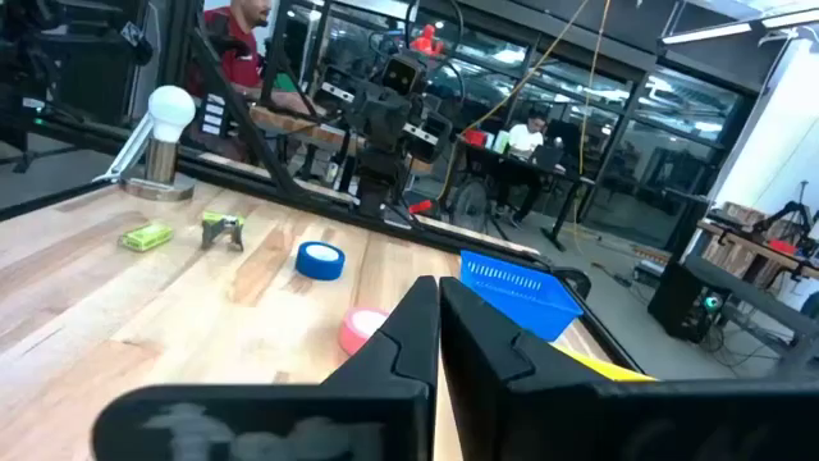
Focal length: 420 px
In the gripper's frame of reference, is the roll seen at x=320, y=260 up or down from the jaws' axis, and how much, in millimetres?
down by 161
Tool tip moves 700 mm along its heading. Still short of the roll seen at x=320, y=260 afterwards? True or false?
False
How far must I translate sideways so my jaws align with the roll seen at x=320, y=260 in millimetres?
left by 117
